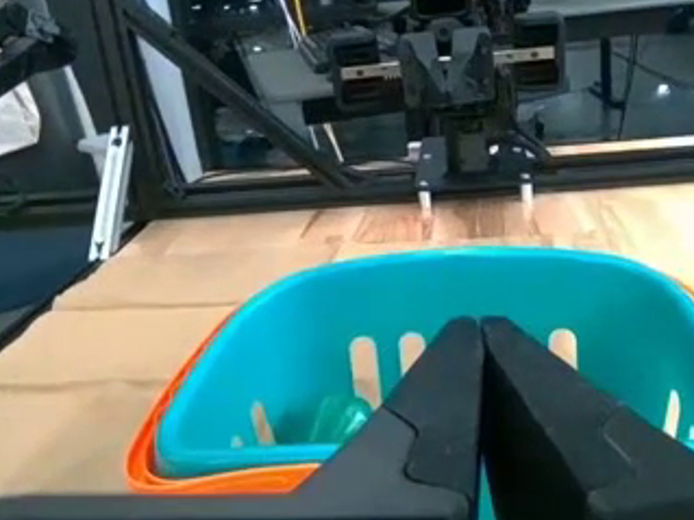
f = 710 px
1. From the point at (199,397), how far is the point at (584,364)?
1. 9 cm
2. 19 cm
2. 19 cm
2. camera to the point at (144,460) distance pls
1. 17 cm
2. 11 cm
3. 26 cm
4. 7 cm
3. 26 cm
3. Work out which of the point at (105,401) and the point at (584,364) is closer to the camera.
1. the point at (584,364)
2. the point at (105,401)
1. the point at (584,364)
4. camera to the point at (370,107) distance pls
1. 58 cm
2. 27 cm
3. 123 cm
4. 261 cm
1. 58 cm
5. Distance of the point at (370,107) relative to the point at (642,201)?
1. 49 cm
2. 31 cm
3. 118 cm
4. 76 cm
2. 31 cm
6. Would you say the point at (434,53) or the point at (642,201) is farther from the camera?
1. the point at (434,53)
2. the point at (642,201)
2. the point at (642,201)
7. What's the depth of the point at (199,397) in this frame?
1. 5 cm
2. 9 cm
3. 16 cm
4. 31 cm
4. 31 cm
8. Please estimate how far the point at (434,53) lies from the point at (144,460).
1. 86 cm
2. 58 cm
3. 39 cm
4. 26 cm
3. 39 cm
